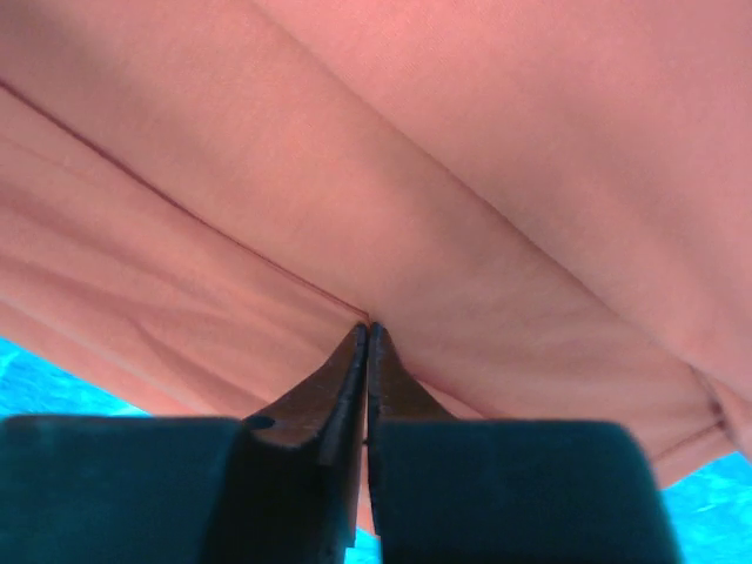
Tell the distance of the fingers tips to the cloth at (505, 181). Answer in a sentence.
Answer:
Measured from the fingertips, the cloth is 2.5 in away.
